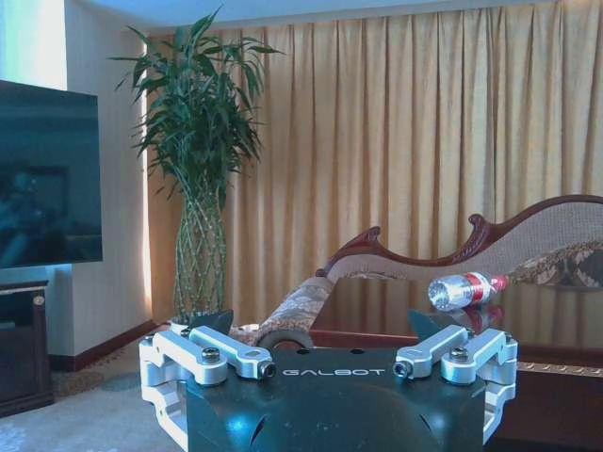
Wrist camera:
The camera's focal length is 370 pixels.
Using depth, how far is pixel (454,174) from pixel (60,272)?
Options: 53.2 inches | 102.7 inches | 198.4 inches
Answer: 102.7 inches
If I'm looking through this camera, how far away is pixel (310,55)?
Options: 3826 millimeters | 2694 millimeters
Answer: 2694 millimeters
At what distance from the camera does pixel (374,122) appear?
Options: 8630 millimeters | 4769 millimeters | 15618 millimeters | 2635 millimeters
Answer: 2635 millimeters
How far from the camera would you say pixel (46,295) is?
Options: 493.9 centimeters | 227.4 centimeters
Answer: 227.4 centimeters
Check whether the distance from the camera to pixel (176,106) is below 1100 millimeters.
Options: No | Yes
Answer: No
